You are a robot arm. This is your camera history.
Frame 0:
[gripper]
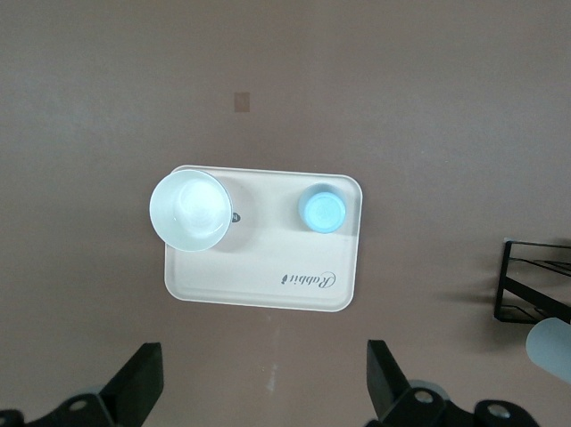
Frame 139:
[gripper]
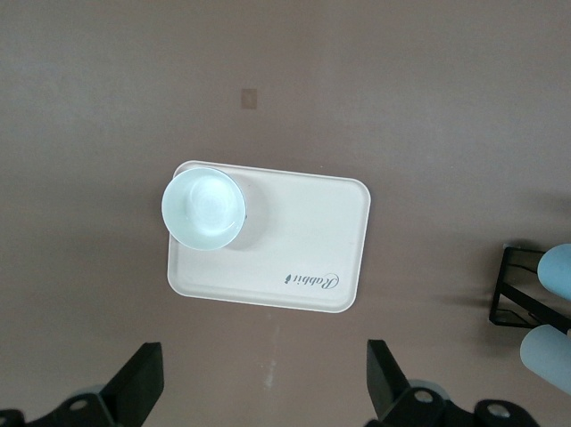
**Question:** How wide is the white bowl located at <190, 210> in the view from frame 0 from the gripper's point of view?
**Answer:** It measures about 4.6 inches.

